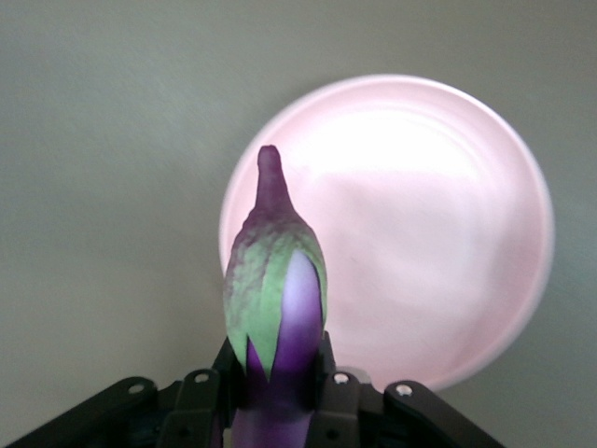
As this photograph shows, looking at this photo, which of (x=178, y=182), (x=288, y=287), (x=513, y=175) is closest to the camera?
(x=288, y=287)

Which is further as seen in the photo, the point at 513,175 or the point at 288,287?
the point at 513,175

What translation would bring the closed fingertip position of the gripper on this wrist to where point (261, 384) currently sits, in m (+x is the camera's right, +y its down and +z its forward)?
(-0.003, -0.010, -0.043)

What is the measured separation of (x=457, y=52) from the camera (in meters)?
0.229

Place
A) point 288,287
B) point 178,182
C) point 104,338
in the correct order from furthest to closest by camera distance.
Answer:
point 104,338
point 178,182
point 288,287

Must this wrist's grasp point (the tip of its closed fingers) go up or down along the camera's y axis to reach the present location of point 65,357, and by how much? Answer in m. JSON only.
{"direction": "down", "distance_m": 0.036}

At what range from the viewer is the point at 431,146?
0.229 meters

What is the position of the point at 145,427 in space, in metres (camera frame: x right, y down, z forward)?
(-0.046, 0.059, 0.105)

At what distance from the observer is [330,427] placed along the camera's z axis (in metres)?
0.087

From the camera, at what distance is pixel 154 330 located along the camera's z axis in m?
0.266

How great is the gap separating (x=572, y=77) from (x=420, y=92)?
0.103 m

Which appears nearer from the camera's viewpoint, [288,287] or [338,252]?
[288,287]

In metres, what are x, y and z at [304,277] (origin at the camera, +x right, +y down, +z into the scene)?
(0.001, 0.016, 0.116)

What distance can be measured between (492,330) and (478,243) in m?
0.058

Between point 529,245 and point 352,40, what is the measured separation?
17.1cm

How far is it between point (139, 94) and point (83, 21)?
57 mm

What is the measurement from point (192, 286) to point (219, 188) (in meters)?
0.074

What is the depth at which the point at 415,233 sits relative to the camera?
0.238 m

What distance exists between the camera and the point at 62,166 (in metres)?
0.249

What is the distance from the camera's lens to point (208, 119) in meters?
0.240

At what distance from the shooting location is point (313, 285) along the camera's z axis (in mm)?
119

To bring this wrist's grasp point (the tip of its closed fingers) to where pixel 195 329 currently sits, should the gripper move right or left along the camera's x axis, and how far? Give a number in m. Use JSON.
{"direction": "left", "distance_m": 0.067}

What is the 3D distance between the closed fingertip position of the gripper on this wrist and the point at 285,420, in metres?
0.042

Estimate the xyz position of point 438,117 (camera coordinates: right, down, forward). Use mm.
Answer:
(85, -68, 222)

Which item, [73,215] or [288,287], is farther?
[73,215]

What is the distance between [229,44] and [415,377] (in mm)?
253

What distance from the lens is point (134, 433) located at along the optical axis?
4.12 inches
